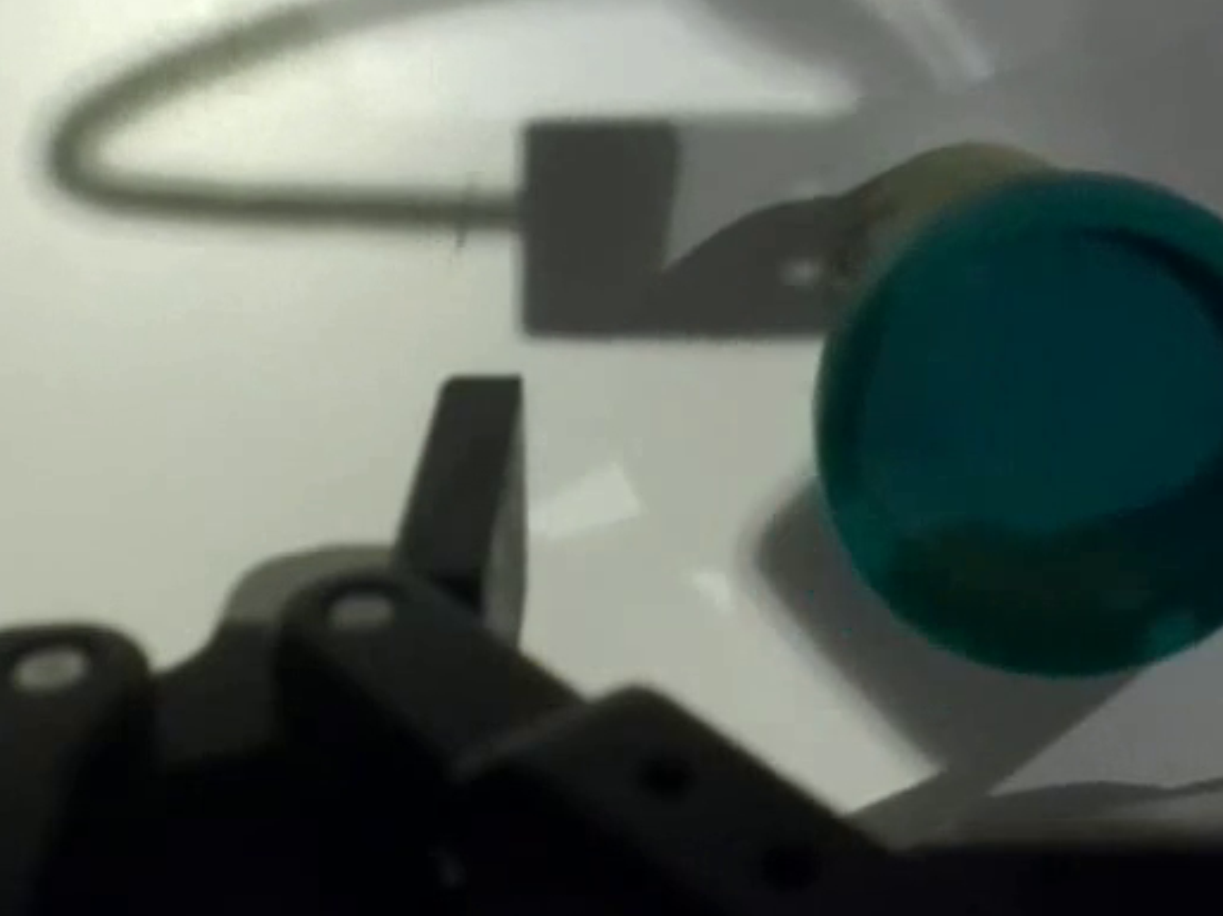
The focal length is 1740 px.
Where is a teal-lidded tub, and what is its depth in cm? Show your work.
Position in the image: (1076, 422)
Edge pixels: (1042, 677), (1105, 175)
Size in the image = sqrt((1105 - 1042)^2 + (677 - 175)^2) = 506 px
Physical size: about 5.1 cm
Distance from the camera = focal length * physical size / size in the image = 1740 * 5.1 / 506 = 17.5 cm
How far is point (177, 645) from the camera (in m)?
0.234
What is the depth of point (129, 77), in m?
0.216
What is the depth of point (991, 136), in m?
0.220
